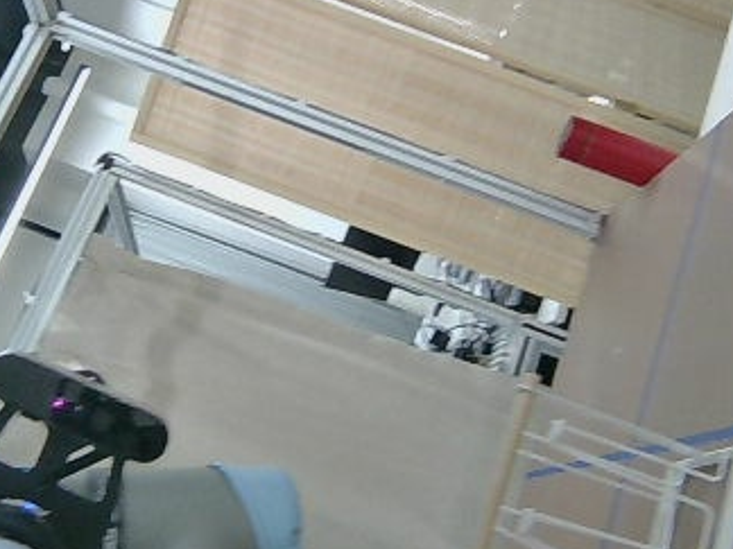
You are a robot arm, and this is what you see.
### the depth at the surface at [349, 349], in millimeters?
2122 millimeters

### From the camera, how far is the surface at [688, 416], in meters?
1.015 meters

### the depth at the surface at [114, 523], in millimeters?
560 millimeters

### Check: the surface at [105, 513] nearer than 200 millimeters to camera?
No

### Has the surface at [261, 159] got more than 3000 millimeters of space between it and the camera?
No

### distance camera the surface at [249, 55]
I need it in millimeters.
2041 millimeters

